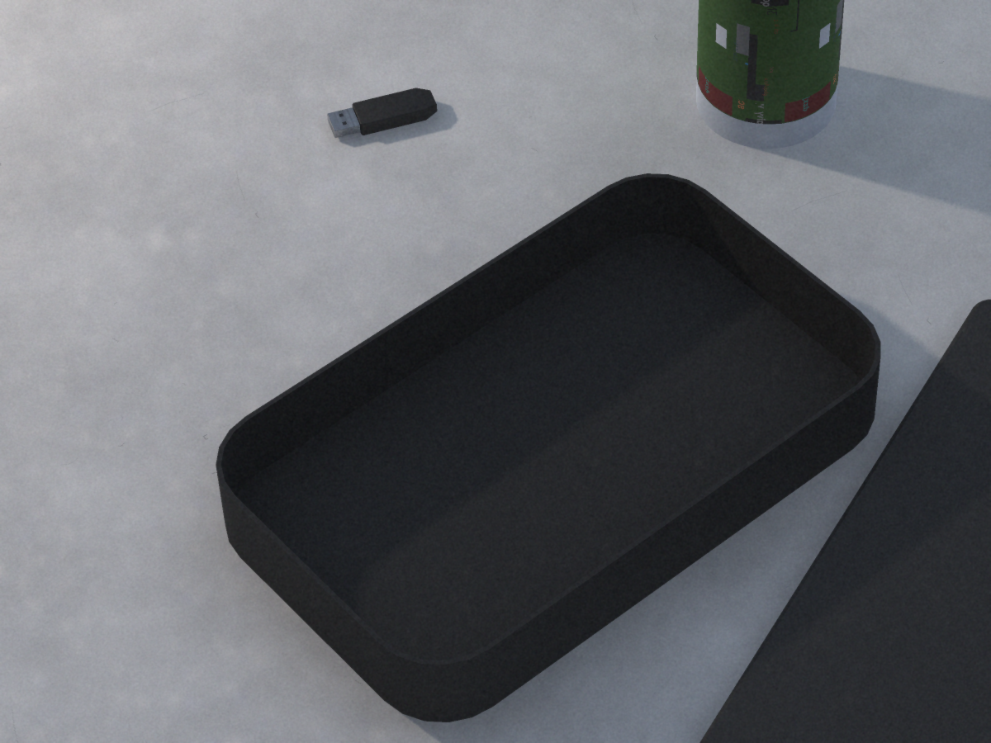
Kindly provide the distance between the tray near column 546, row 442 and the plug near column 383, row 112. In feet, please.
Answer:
about 0.7 feet
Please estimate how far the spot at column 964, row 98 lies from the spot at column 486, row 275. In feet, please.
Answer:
about 0.8 feet
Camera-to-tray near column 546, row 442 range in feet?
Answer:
about 4.0 feet
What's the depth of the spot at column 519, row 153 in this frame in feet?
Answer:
about 4.3 feet
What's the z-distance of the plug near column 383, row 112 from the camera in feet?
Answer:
about 4.4 feet
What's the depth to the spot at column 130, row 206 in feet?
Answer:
about 4.3 feet
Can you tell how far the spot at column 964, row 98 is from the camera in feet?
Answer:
about 4.4 feet
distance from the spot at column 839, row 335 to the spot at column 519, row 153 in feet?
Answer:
about 0.6 feet
